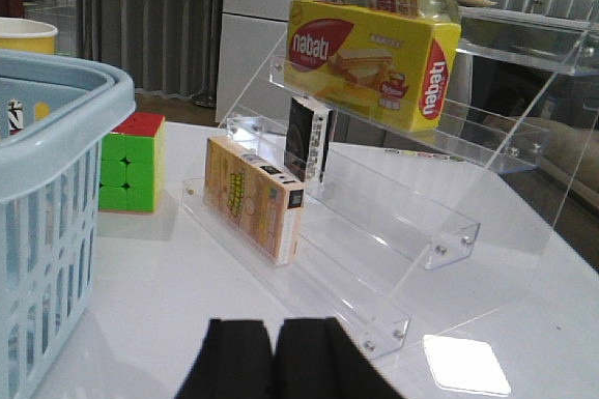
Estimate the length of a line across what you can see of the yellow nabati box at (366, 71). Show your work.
Physical size ≈ 9.2 cm
Opposite edges: (359, 113), (377, 10)
Size in pixels = √((377 − 359)² + (113 − 10)²) = 105 px
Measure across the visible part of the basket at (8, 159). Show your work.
Physical size ≈ 22.8 cm
Opposite edges: (35, 54), (35, 390)
Size in pixels = 390 − 54 = 336 px
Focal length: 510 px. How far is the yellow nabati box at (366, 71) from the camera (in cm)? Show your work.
Distance from the camera = focal length × physical size / size in pixels = 510 × 9.2 / 105 = 44.7 cm
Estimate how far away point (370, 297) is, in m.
0.47
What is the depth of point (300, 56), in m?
0.55
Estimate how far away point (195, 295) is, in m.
0.45
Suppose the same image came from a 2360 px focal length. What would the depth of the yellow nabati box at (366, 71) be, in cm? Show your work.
Distance from the camera = focal length × physical size / size in pixels = 2360 × 9.2 / 105 = 206.8 cm
